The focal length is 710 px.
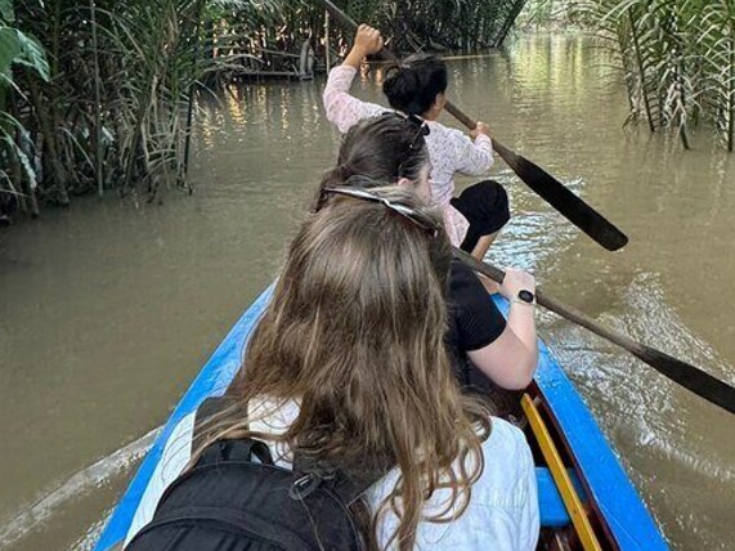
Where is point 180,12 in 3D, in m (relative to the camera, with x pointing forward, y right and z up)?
(4.49, -1.16, 1.65)

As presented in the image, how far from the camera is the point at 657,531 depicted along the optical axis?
1547mm

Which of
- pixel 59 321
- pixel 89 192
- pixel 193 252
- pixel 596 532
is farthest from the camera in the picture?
pixel 89 192

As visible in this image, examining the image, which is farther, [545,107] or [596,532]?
[545,107]

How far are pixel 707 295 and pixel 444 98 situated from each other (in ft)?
5.50

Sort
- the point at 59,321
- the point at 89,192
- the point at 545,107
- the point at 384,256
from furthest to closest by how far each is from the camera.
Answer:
1. the point at 545,107
2. the point at 89,192
3. the point at 59,321
4. the point at 384,256

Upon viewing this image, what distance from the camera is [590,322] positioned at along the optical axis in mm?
2155

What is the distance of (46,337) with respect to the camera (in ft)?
10.4

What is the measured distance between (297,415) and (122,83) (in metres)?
4.19

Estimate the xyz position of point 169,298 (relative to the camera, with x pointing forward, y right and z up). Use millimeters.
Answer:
(3563, -969, -109)

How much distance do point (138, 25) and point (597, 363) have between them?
335 centimetres

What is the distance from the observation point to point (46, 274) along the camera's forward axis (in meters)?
3.79

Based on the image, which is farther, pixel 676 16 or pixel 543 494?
pixel 676 16

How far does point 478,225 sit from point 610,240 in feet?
2.72

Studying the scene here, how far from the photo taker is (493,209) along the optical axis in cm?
296

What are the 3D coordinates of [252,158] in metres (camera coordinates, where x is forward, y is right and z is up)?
(6.27, -1.00, 1.02)

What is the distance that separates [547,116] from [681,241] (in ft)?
13.8

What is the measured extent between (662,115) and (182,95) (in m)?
4.22

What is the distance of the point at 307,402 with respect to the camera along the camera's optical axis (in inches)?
33.1

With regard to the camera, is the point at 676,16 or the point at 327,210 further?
the point at 676,16

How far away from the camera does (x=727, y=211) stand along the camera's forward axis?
4428 mm

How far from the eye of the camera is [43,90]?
4235 millimetres

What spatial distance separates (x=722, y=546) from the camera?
1.89 metres
